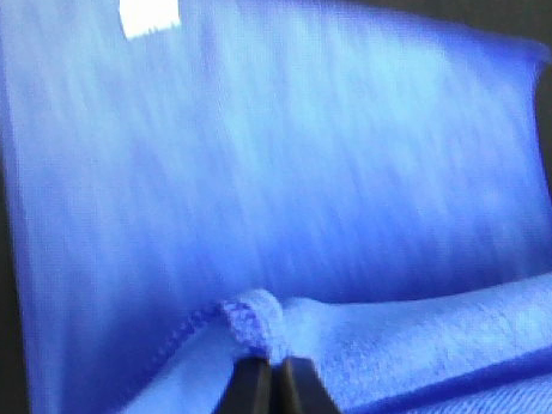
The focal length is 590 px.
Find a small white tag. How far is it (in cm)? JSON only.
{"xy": [149, 6], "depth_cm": 27.0}
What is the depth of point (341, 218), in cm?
30.3
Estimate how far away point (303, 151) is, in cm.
29.9
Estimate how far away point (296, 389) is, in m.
0.101
